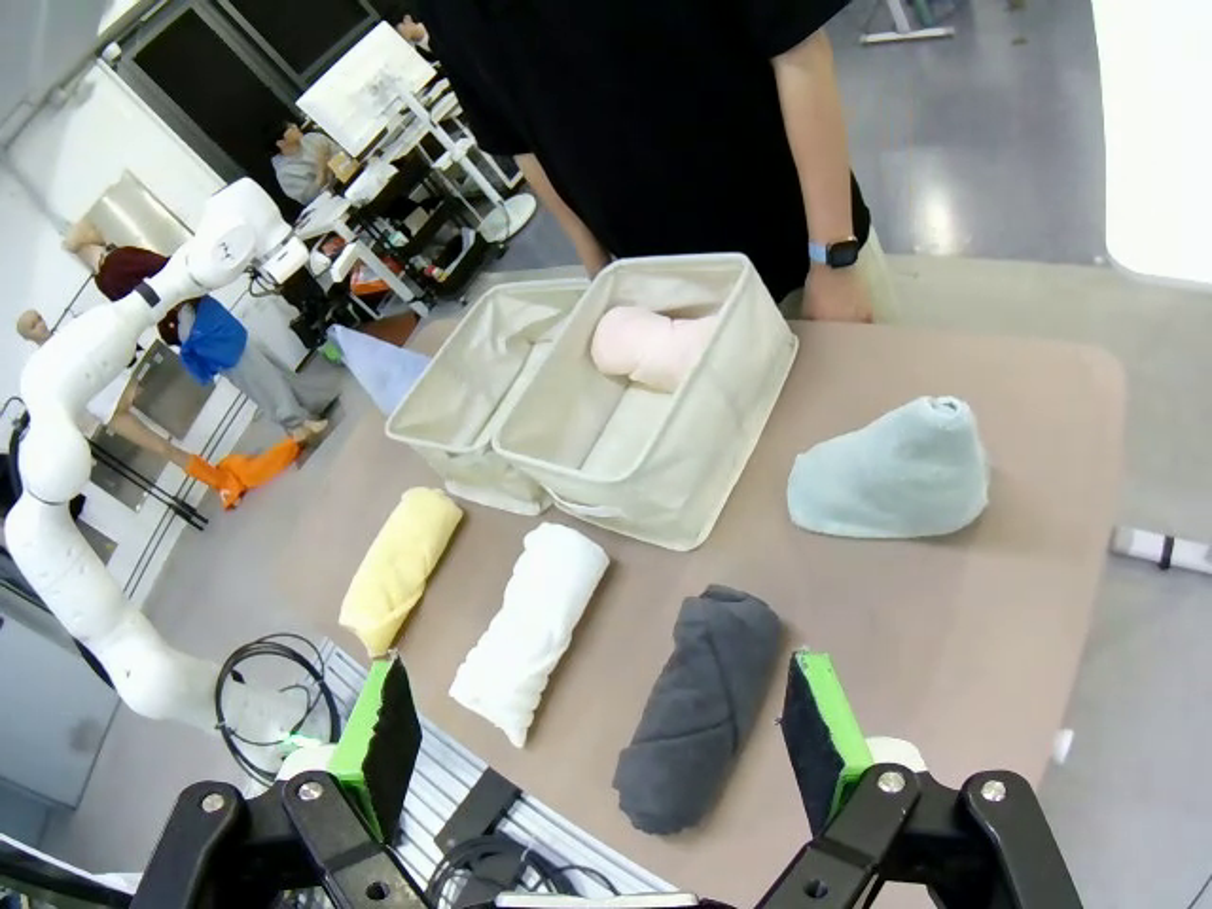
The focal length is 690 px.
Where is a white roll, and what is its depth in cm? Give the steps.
Pixel: (516, 654)
Opposite edges: (485, 719), (573, 530)
Span in the image = sqrt((573 - 485)^2 + (719 - 530)^2) = 208 px
True span: about 20.8 cm
Distance from the camera = focal length * true span / span in the image = 690 * 20.8 / 208 = 69.0 cm
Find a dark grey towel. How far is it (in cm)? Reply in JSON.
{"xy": [705, 701], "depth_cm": 51.9}
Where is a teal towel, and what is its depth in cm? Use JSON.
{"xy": [902, 478], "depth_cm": 47.1}
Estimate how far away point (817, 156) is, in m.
0.654
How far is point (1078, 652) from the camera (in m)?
0.430
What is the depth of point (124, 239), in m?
3.185
